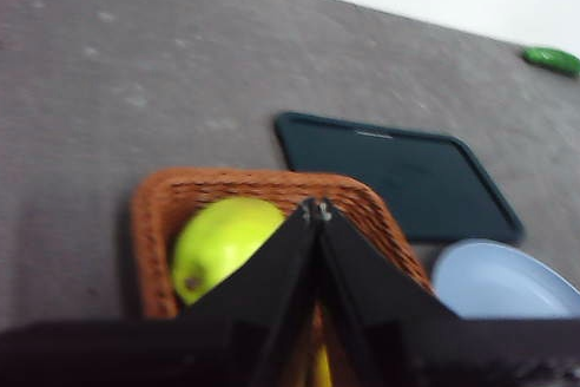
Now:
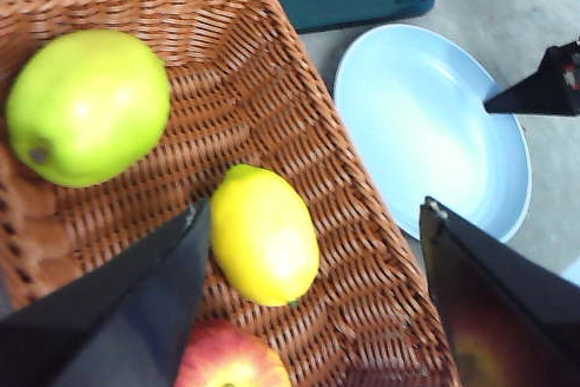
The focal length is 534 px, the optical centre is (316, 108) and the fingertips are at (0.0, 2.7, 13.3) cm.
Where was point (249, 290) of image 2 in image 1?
out of view
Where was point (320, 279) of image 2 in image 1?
out of view
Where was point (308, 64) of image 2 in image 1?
[409, 252]
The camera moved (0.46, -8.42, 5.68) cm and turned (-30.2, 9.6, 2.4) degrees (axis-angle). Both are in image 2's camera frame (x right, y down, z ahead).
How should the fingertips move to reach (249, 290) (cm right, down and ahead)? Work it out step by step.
Same point in image 1: out of view, so can't triangulate
Depth ~ 28.5 cm
Right of the camera = (x - centre x) * depth / focal length = (249 - 316) * 28.5 / 534 = -3.6 cm
Down from the camera = (y - centre y) * depth / focal length = (290 - 108) * 28.5 / 534 = 9.7 cm
Offset = (right, down, depth) - fingertips = (-3.6, 9.7, 28.5) - (0.0, 2.7, 13.3) = (-3.6, 7.0, 15.2) cm
Between the fingers? no
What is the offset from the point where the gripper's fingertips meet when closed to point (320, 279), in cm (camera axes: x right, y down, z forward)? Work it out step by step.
Same point in image 1: out of view, so can't triangulate
Depth ~ 34.2 cm
Right of the camera = (x - centre x) * depth / focal length = (320 - 316) * 34.2 / 534 = 0.3 cm
Down from the camera = (y - centre y) * depth / focal length = (279 - 108) * 34.2 / 534 = 11.0 cm
Offset = (right, down, depth) - fingertips = (0.3, 11.0, 34.2) - (0.0, 2.7, 13.3) = (0.3, 8.3, 20.9) cm
Between the fingers? no
